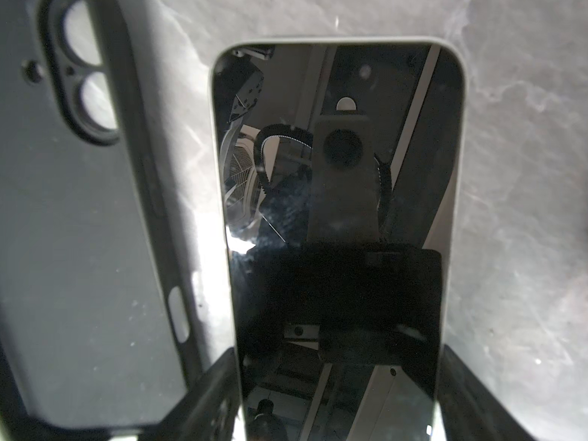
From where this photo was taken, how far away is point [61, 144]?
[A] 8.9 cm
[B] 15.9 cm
[A]
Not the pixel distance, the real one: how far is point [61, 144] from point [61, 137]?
0.2 cm
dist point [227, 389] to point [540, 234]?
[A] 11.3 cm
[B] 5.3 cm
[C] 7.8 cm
[A]
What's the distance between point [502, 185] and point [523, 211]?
1.1 cm
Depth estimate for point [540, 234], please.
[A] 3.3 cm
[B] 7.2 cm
[B]
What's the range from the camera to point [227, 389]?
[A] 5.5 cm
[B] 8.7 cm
[B]
